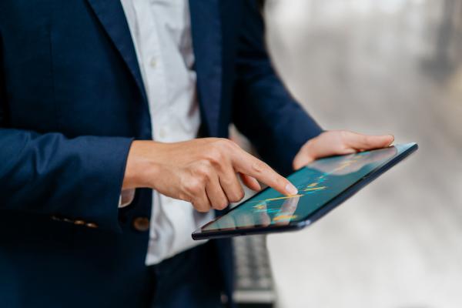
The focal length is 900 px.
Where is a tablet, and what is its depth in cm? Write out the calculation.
Location: (309, 195)
Endpoints: (194, 239), (417, 146)
Apparent span = sqrt((417 - 194)**2 + (239 - 146)**2) = 242 px
Physical span ~ 26.5 cm
Depth = focal length * physical span / apparent span = 900 * 26.5 / 242 = 98.6 cm
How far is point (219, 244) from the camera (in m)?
1.323
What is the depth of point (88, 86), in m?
1.124
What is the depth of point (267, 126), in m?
1.324
